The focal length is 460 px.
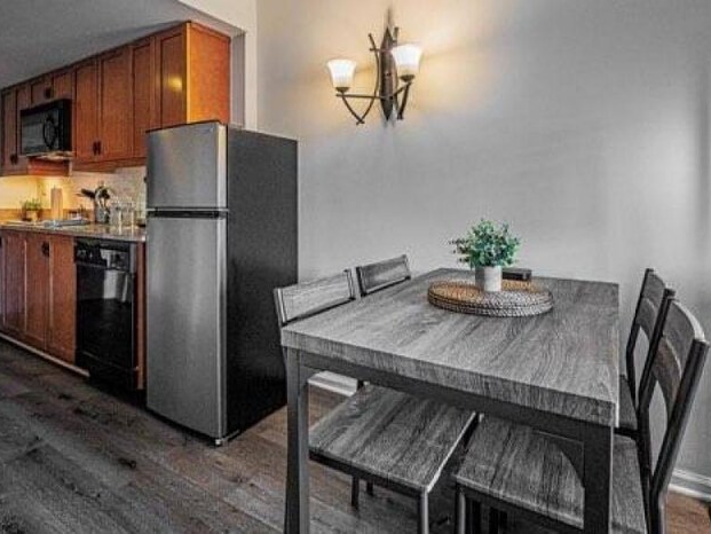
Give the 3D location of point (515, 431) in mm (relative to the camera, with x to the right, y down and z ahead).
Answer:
(446, 457, 1279)

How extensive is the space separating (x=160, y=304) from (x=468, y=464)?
184cm

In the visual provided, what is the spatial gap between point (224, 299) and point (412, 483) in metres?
1.41

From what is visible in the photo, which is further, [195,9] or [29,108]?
[29,108]

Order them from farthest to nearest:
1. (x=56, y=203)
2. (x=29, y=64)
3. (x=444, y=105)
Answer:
(x=56, y=203), (x=29, y=64), (x=444, y=105)

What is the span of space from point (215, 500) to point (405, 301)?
3.61 ft

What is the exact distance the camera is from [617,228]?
1924mm

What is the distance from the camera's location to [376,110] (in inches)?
101

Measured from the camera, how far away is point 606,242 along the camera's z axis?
195 centimetres

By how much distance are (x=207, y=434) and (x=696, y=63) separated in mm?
2611

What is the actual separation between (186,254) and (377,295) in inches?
45.0

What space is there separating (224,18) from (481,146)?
1798 millimetres

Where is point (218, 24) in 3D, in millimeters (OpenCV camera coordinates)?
(-861, -1517, 2882)

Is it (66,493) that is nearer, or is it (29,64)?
(66,493)

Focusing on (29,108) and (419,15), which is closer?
(419,15)

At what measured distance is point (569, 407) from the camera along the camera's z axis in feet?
2.57

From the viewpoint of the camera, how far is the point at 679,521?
1687 mm

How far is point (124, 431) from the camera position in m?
2.34

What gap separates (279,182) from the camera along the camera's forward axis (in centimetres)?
265

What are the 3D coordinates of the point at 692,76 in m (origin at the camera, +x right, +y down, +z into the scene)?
(1.28, -0.73, 1.75)

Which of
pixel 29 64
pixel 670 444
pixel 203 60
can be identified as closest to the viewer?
pixel 670 444

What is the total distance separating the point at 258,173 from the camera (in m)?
2.44

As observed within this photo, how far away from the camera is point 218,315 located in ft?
7.28
